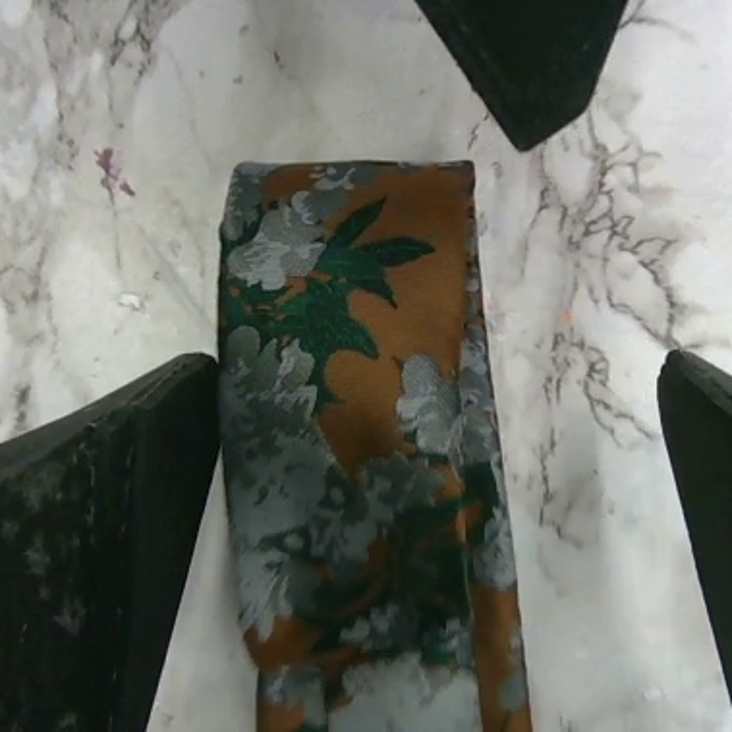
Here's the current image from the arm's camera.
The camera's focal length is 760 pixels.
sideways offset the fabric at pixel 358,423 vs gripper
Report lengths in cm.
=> Should be 1.3 cm to the left.
